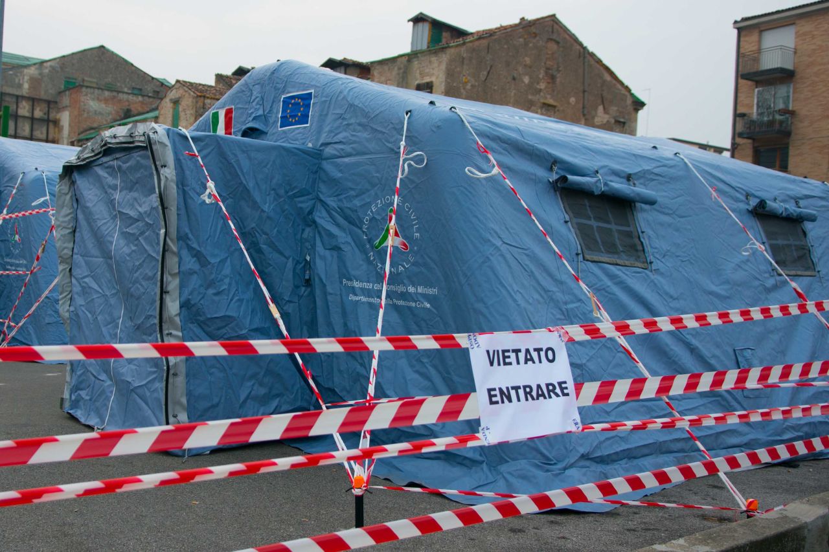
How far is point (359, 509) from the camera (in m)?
4.309
